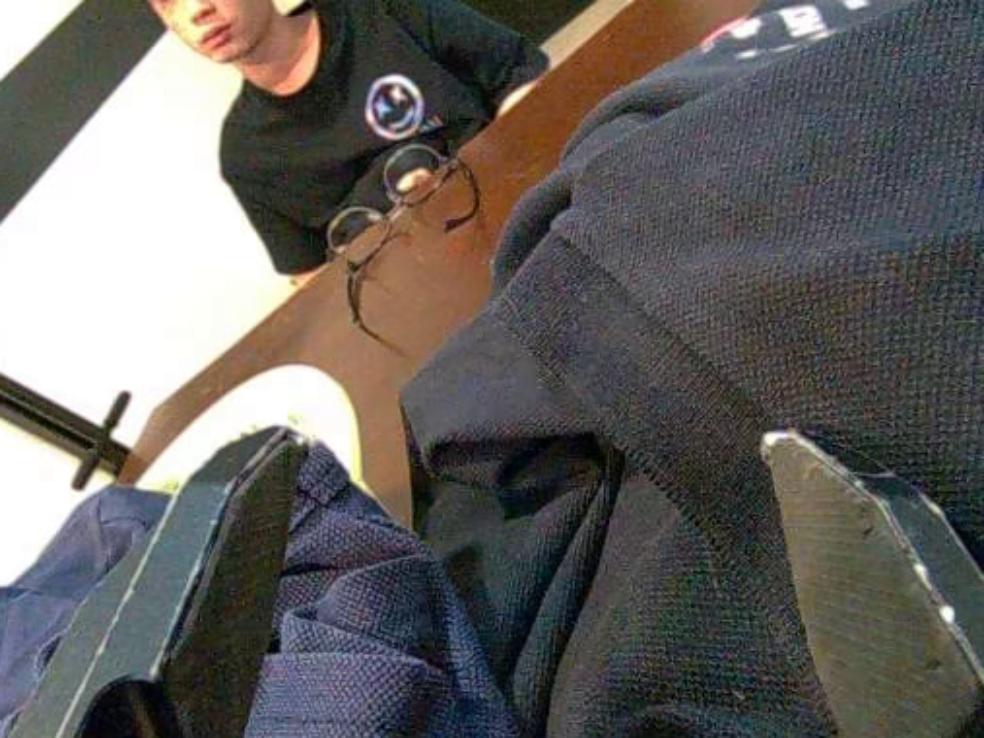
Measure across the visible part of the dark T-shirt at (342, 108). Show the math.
Actual span ≈ 39.3 cm
Edge pixels: (238, 197), (463, 6)
Span in pixels = √((463 - 238)² + (197 - 6)²) = 295 px
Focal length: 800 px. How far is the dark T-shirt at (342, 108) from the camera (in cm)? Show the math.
Depth = focal length × actual span / span in pixels = 800 × 39.3 / 295 = 106.6 cm
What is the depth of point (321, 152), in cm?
103.0
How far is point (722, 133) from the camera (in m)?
0.14
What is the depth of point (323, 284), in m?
0.72
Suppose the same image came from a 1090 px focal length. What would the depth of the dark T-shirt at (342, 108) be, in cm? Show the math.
Depth = focal length × actual span / span in pixels = 1090 × 39.3 / 295 = 145.2 cm
